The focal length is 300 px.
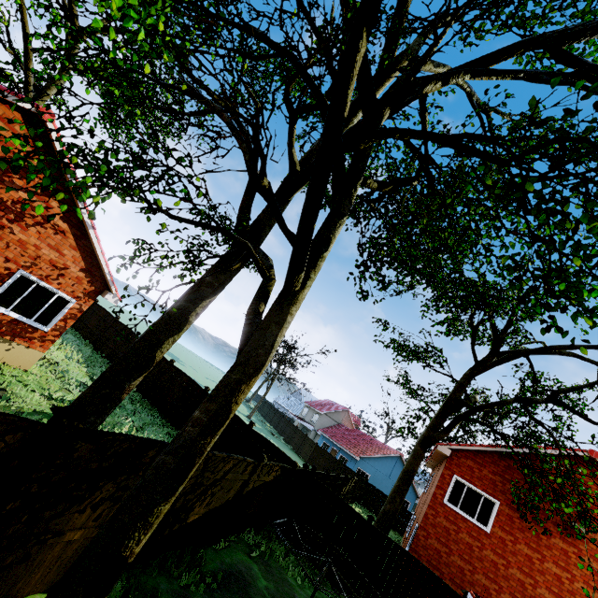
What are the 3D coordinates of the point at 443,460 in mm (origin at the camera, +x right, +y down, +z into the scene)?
(8411, 9391, 17422)

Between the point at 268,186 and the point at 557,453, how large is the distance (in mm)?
18138

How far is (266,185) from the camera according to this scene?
13.1 feet

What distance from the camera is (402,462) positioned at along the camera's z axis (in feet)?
121

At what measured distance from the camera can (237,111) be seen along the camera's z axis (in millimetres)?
3203

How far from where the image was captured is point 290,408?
224ft

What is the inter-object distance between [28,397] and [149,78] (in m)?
13.0

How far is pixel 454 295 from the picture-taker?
13211 millimetres

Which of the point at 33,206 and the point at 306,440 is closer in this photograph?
the point at 33,206

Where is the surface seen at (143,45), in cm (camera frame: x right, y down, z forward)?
(-285, -464, 547)

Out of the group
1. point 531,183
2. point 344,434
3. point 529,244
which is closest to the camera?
point 531,183

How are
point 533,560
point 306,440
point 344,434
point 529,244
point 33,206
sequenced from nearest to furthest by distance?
point 33,206 < point 529,244 < point 533,560 < point 306,440 < point 344,434

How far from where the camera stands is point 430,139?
10.5 ft

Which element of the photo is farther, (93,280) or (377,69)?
(93,280)

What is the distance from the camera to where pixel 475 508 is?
1852 centimetres

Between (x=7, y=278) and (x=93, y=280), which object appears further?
(x=93, y=280)

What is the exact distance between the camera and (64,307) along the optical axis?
10.9 metres

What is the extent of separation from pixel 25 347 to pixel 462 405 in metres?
17.8

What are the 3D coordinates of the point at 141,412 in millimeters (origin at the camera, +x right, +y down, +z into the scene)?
(-7483, 5396, 14211)

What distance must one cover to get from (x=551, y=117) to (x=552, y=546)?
17697 mm

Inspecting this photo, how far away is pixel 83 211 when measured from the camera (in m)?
10.1

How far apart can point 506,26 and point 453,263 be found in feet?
29.5

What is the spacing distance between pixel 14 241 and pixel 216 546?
1074cm
